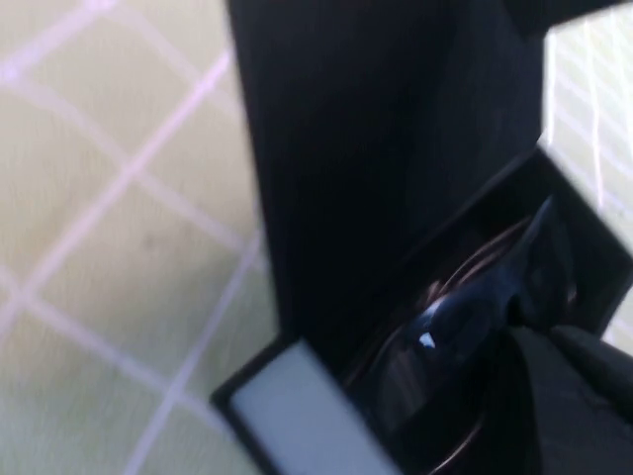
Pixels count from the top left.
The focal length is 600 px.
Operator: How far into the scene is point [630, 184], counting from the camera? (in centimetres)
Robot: 38.6 centimetres
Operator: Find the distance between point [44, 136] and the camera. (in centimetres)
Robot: 14.9 centimetres
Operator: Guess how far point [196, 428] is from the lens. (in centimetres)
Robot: 13.5 centimetres
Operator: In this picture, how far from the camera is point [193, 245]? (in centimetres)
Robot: 15.9 centimetres
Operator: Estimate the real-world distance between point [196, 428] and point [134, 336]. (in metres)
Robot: 0.025 metres
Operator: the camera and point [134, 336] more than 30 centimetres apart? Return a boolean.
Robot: false
